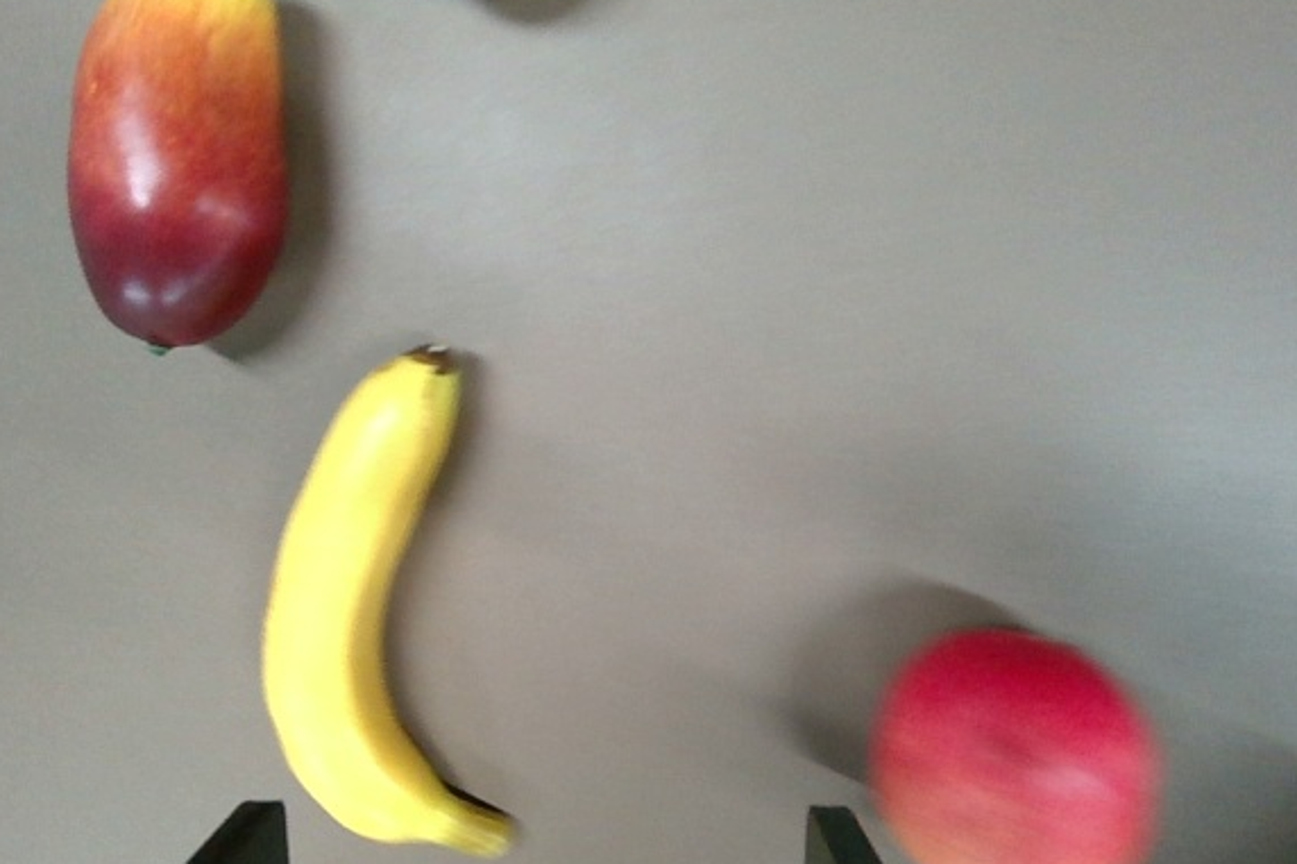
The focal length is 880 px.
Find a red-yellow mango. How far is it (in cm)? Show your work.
Location: (177, 150)
Endpoints: (69, 157), (286, 157)
Size in the image = 286 - 69 = 217 px
Real size ≈ 6.4 cm
Depth = focal length · real size / size in the image = 880 · 6.4 / 217 = 26.0 cm
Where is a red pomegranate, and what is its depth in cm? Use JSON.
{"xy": [1014, 765], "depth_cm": 23.2}
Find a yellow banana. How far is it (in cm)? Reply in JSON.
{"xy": [350, 613], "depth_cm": 30.5}
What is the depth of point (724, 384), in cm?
29.5
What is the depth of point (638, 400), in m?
0.302
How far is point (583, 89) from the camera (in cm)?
28.3
